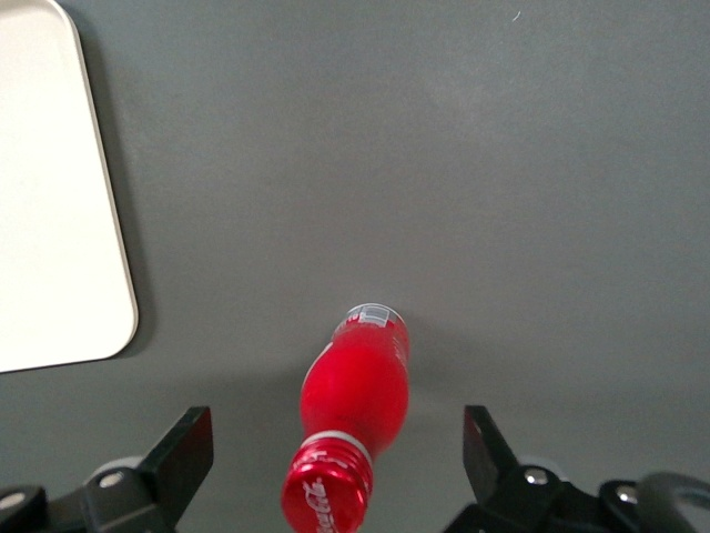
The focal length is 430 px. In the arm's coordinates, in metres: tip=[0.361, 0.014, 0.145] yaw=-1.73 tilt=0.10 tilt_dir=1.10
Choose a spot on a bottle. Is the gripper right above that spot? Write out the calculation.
Bottle: at (356, 388)
Spot straight below the gripper: (333, 413)
Gap right in the image ~ 0.006 m
Gap up in the image ~ 0.000 m
Image right, in the arm's axes = (cos(yaw), sin(yaw)) = (cos(-1.73), sin(-1.73)) = (-0.159, -0.987)
Image up, in the arm's axes = (-sin(yaw), cos(yaw)) = (0.987, -0.159)
Move = gap right * image right + gap up * image up = 0.006 * (-0.159, -0.987) + 0.000 * (0.987, -0.159) = (-0.001, -0.006) m
Goal = tip + move = (0.361, 0.014) + (-0.001, -0.006) = (0.360, 0.008) m
Length of the move = sqrt((-0.001)**2 + (-0.006)**2) = 0.006 m
Lined up (within 0.02 m)? 0.006 < 0.02, so yes
